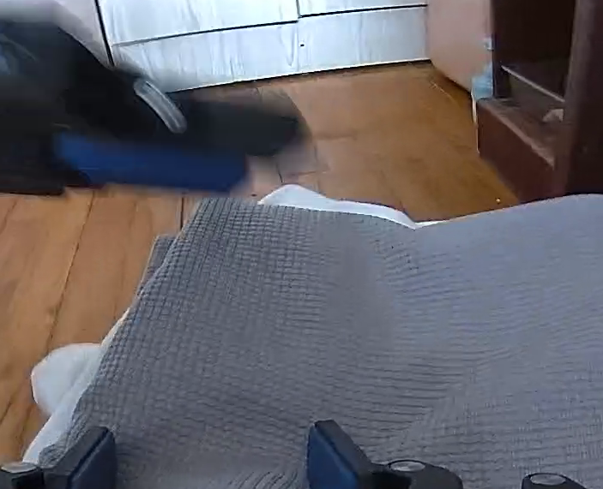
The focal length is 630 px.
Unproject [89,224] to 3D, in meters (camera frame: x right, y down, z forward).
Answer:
(-0.286, -0.029, 0.840)

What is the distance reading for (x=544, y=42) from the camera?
2.718 feet

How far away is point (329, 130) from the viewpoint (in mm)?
1010

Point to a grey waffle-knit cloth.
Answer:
[431,339]

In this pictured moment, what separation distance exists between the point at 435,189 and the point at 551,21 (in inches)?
12.10

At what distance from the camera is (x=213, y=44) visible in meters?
1.230

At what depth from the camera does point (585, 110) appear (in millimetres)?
400

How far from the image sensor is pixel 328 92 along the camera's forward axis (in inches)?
46.15

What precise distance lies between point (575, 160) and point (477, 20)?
0.684 metres

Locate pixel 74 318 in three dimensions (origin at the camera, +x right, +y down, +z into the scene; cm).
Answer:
(-24.4, 7.8, 65.9)

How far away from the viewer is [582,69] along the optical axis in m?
0.392

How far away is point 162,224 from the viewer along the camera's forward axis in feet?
2.650

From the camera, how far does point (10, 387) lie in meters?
0.576
